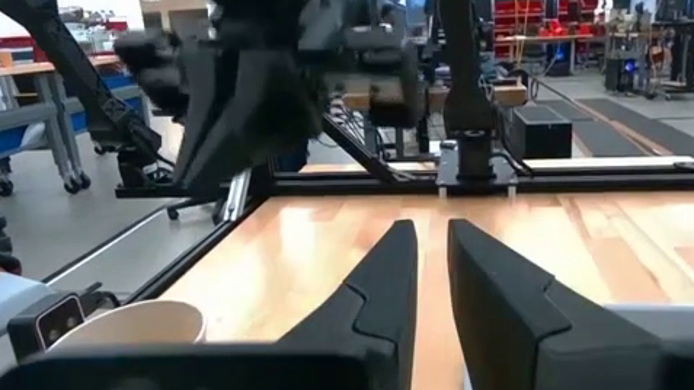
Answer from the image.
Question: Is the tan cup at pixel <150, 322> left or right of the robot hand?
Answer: Hmm, left.

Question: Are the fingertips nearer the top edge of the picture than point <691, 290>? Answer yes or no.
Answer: Yes.

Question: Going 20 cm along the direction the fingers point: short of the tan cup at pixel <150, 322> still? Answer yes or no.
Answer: no

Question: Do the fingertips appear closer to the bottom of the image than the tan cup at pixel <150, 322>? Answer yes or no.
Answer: No.

